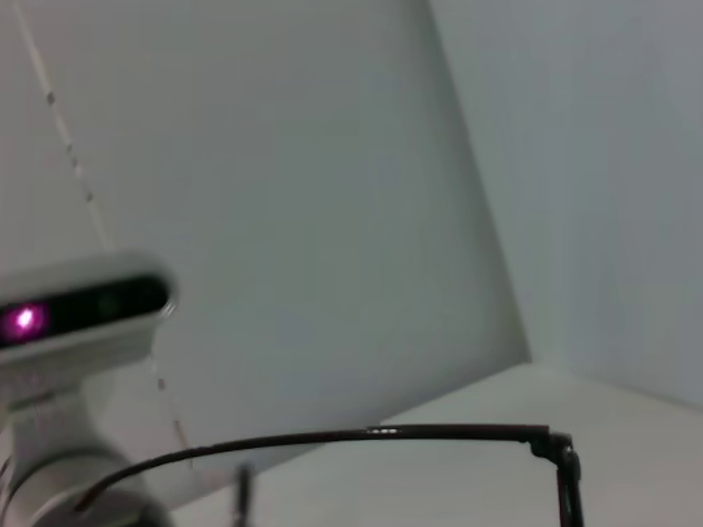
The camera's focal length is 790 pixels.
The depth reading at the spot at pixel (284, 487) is 736 millimetres.
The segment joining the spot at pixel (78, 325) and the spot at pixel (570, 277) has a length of 548 millimetres.
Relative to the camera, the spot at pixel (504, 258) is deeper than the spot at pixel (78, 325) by 574 millimetres.
